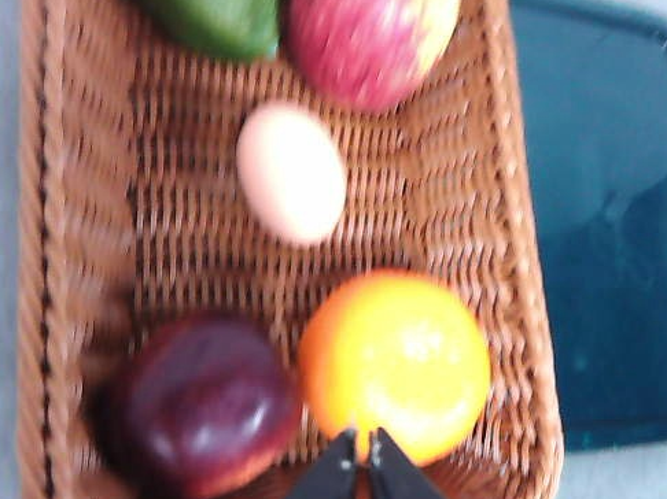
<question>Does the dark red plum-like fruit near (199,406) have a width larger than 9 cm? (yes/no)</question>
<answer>No</answer>
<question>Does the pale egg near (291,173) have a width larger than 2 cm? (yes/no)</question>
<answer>Yes</answer>
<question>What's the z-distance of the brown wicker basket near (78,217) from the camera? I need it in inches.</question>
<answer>8.3 in</answer>
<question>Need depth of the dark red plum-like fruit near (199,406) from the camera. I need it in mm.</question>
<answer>200 mm</answer>
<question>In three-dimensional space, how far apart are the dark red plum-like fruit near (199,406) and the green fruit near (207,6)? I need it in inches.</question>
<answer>6.1 in</answer>
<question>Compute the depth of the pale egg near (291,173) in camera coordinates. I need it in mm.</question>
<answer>249 mm</answer>
